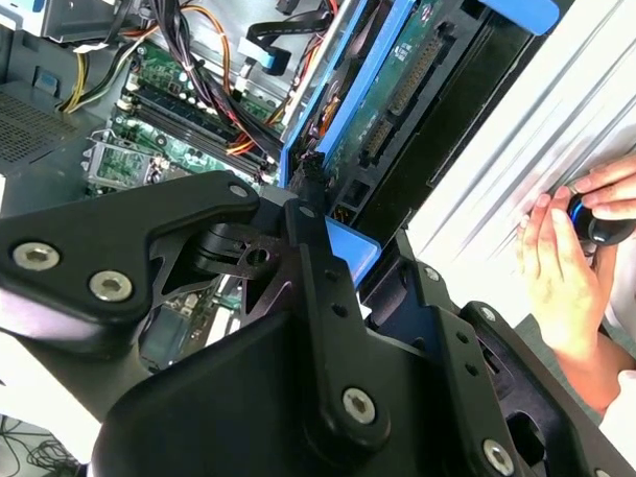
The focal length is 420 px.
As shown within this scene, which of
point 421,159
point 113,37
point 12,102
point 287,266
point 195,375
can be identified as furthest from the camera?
point 12,102

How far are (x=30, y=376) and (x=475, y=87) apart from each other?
118 millimetres

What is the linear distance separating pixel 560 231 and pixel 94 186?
1.586 feet

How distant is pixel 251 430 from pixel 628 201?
0.447 m

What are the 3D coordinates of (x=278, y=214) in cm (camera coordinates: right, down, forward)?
(-1.1, -0.7, 11.5)

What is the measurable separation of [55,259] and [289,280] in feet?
0.149

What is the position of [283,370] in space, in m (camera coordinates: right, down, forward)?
(-0.006, 0.023, 0.072)

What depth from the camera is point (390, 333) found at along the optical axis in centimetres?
12.0

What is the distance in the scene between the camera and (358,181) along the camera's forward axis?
130mm

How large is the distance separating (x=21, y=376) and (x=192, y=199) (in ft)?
0.155

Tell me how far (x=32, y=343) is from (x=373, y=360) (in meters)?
0.055

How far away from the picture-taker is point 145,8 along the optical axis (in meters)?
0.327

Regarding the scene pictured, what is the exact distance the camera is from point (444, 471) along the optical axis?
0.069m

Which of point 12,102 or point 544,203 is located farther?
point 544,203

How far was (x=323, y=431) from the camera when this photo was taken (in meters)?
0.060

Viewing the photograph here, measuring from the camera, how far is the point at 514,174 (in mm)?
437

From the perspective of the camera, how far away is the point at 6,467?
1.866 m

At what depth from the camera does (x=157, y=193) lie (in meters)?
0.091

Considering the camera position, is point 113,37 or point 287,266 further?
point 113,37

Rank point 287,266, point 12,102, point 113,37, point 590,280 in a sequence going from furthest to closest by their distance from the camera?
1. point 590,280
2. point 12,102
3. point 113,37
4. point 287,266

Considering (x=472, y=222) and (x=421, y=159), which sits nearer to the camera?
(x=421, y=159)

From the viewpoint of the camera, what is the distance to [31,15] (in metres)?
0.231

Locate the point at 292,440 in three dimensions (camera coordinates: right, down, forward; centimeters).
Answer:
(-0.4, 3.0, 6.1)
